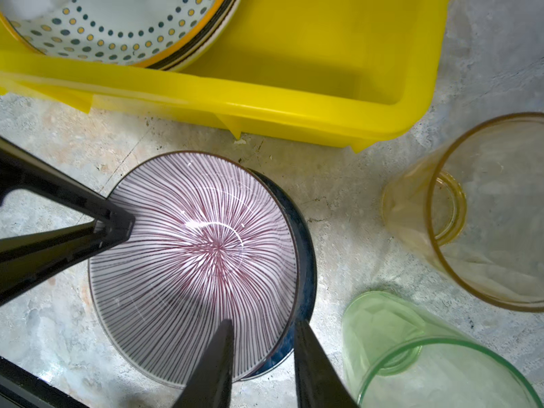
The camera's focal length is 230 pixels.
Which has the larger depth value, the spot at pixel (304, 98) or the spot at pixel (360, 284)?
=> The spot at pixel (360, 284)
Along the viewing direction, how far away is the spot at pixel (392, 285)? A rough figure will do.
=> 20 centimeters
how far apart the spot at pixel (311, 160) and the spot at pixel (304, 98)
A rough figure will do.
=> 10 centimeters
please estimate depth for the spot at pixel (311, 160)
A rough figure will do.
=> 20 centimeters
